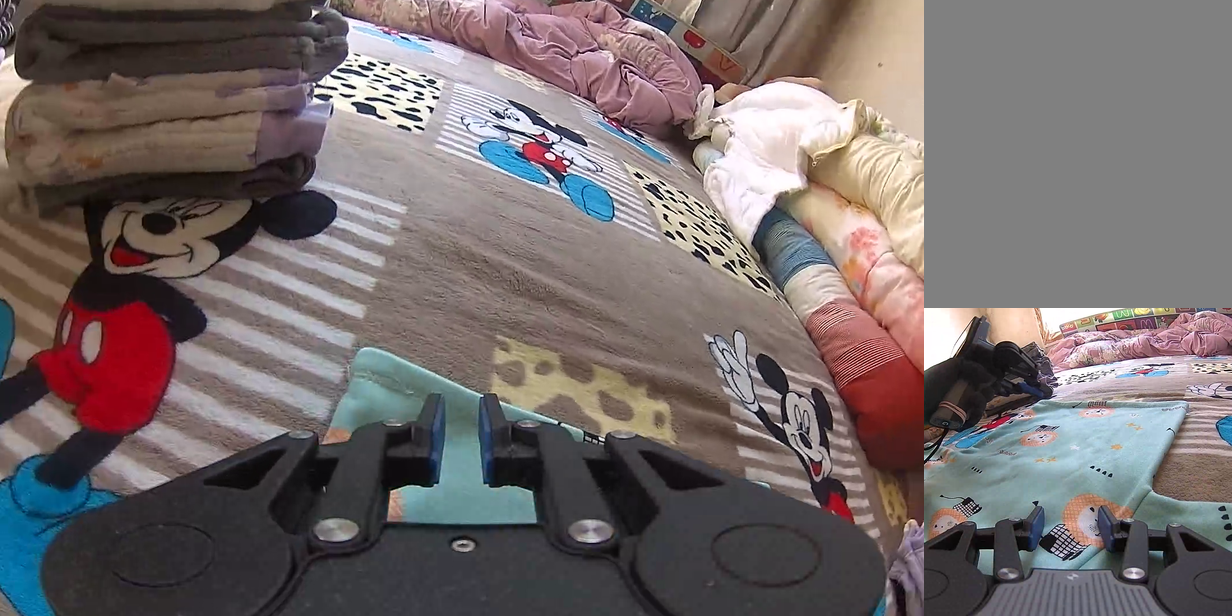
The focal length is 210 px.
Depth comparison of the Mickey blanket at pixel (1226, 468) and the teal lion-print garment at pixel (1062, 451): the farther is the teal lion-print garment.
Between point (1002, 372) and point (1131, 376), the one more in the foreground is point (1002, 372).
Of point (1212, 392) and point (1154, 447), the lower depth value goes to point (1154, 447).
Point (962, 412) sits nine inches from the camera.
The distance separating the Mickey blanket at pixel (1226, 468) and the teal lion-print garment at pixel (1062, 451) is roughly seven inches.
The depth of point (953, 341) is sixty-six inches.
